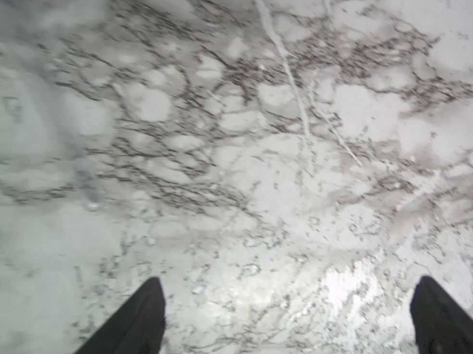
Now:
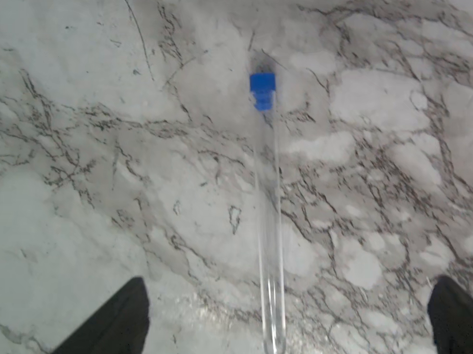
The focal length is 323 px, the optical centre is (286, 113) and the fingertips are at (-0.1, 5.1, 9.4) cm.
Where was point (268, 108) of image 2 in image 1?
out of view
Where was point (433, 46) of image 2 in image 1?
out of view
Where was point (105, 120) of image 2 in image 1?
out of view
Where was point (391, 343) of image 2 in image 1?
[199, 155]
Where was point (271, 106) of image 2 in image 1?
out of view
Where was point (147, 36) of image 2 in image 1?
out of view
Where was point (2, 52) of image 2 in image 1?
out of view
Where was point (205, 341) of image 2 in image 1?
[29, 233]
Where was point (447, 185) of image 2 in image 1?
[198, 9]
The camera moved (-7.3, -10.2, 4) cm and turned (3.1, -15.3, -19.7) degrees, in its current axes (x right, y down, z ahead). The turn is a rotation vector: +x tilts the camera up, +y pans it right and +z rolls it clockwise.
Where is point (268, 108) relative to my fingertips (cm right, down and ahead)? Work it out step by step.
Same point in image 1: out of view, so can't triangulate
Estimated depth: about 19.2 cm
Right of the camera = (x - centre x) * depth / focal length = (268 - 286) * 19.2 / 323 = -1.1 cm
Down from the camera = (y - centre y) * depth / focal length = (108 - 113) * 19.2 / 323 = -0.3 cm
Offset = (right, down, depth) - fingertips = (-1.1, -0.3, 19.2) - (-0.1, 5.1, 9.4) = (-1.0, -5.4, 9.8) cm
Between the fingers? no
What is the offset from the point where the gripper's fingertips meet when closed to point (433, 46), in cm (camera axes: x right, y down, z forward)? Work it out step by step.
Same point in image 1: out of view, so can't triangulate
Estimated depth: about 19.3 cm
Right of the camera: about 8.8 cm
Down from the camera: about -3.7 cm
Offset = (right, down, depth) - fingertips = (8.8, -3.7, 19.3) - (-0.1, 5.1, 9.4) = (8.9, -8.8, 9.9) cm
Between the fingers? no
